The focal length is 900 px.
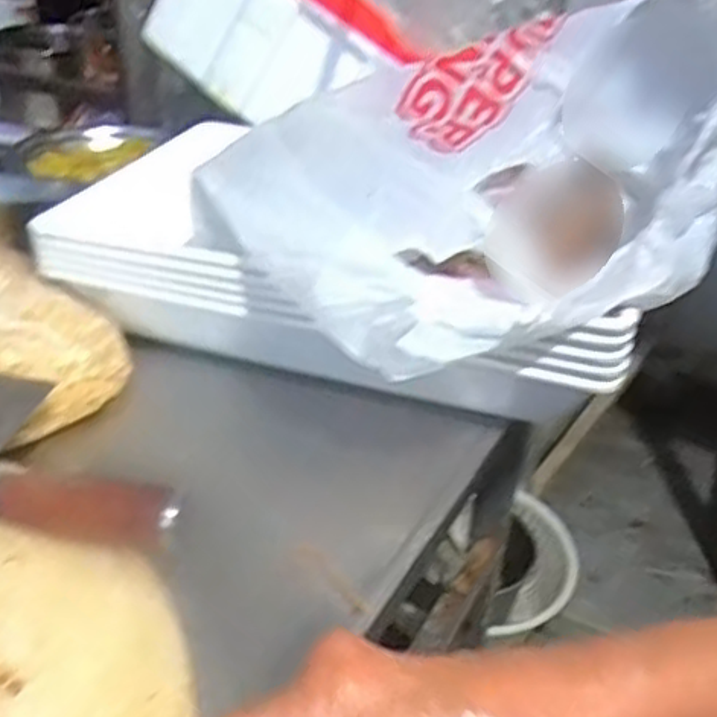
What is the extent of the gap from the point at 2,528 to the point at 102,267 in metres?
0.224

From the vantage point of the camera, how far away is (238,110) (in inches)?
33.03

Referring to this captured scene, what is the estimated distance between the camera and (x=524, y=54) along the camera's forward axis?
603mm

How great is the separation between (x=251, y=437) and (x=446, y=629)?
0.236 meters

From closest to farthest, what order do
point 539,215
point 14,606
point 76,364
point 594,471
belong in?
point 14,606
point 539,215
point 76,364
point 594,471

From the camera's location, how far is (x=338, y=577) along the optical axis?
0.632m

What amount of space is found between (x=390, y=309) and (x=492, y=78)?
22.8 centimetres

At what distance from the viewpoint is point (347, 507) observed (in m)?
0.617

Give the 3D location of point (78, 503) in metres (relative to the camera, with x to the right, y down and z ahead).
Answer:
(-0.131, 0.068, 0.421)

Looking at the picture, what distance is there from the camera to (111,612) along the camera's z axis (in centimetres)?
39.4

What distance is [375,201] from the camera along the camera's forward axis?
54.0cm

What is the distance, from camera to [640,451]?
1453 mm

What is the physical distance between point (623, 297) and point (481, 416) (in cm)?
12.5

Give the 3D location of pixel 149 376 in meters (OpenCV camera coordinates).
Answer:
(-0.143, 0.013, 0.621)

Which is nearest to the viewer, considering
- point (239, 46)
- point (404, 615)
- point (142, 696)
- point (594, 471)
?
point (142, 696)

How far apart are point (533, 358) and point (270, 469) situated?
20.3 cm

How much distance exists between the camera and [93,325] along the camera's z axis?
59.8 centimetres

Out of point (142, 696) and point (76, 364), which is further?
point (76, 364)

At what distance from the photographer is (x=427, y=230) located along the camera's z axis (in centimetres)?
53.7

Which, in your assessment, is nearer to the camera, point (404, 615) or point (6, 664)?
point (6, 664)

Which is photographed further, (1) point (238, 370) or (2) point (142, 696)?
(1) point (238, 370)

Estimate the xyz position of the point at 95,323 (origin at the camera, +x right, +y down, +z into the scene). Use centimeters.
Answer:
(-17.3, -2.2, 59.9)

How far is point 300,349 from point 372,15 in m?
0.291
